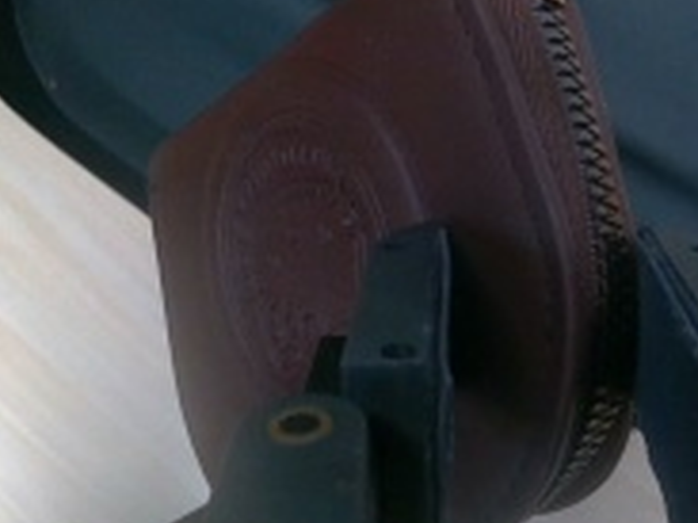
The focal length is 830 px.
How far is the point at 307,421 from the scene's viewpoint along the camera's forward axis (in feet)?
0.24

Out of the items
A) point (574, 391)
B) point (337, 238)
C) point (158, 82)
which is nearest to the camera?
point (574, 391)

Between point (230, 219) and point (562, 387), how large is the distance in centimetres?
6.8

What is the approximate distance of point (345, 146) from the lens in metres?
0.12

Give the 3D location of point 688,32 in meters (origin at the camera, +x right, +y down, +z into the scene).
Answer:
(0.095, -0.064, 0.221)

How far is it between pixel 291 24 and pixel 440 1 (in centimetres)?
17.7

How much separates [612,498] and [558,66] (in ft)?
0.55

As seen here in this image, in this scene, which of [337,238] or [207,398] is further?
[207,398]

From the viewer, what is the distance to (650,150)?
22.5 cm

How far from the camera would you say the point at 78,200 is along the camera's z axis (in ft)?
0.99

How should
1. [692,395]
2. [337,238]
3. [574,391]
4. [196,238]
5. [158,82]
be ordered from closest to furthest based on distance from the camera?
[692,395], [574,391], [337,238], [196,238], [158,82]

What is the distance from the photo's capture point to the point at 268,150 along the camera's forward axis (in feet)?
0.44

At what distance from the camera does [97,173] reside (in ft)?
0.96

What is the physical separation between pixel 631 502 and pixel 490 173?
160 mm

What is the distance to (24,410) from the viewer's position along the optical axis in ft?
1.01

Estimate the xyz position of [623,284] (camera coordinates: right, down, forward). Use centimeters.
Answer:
(3.4, 0.3, 10.0)

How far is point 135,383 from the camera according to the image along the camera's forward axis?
0.955ft

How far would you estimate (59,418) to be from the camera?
11.90 inches

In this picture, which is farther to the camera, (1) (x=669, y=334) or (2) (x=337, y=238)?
(2) (x=337, y=238)

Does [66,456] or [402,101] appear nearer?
[402,101]

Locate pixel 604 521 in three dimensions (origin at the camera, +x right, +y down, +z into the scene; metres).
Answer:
(0.073, 0.074, 0.229)

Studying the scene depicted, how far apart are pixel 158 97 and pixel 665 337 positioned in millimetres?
237

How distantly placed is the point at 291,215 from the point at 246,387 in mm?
33
